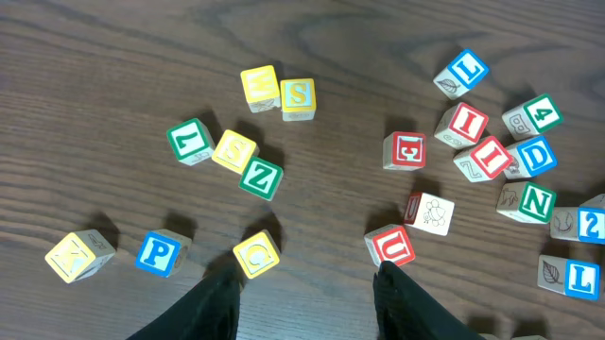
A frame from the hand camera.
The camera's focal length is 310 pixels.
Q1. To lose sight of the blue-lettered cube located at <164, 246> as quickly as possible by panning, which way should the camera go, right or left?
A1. right

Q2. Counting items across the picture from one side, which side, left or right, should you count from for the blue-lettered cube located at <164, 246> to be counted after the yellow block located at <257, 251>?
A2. right

